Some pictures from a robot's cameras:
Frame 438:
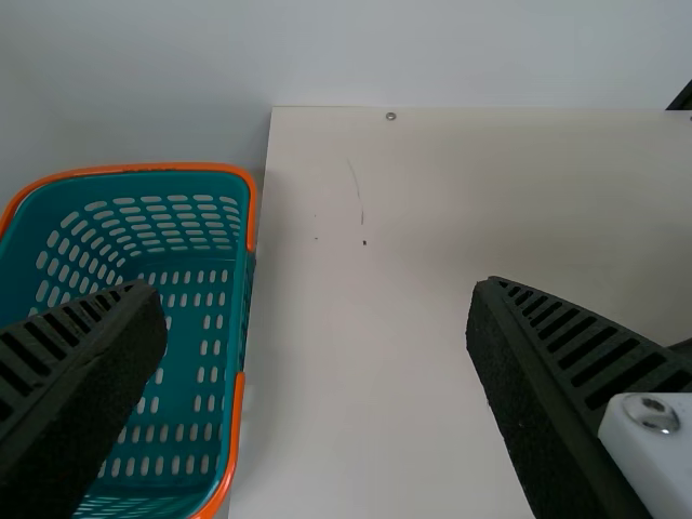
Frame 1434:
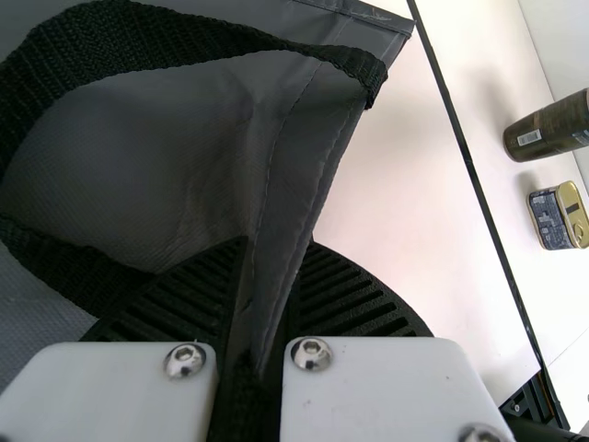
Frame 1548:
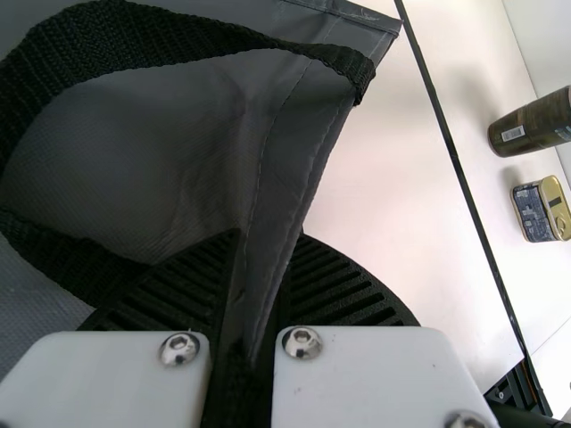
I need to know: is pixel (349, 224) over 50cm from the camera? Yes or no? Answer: No
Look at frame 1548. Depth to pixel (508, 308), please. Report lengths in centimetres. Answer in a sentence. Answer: The range from the camera to pixel (508, 308) is 50cm.
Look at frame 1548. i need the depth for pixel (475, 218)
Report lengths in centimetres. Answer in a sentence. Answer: From the look of it, pixel (475, 218) is 50cm from the camera.
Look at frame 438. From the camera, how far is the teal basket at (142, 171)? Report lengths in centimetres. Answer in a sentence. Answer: The distance between the lens and the teal basket at (142, 171) is 53cm.
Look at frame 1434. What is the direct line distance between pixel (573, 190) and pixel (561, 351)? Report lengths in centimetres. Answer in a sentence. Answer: The 3D distance between pixel (573, 190) and pixel (561, 351) comes to 24cm.
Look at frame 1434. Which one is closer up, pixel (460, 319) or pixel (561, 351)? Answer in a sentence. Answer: Pixel (460, 319) and pixel (561, 351) differ in depth, and the closer of them is pixel (460, 319).
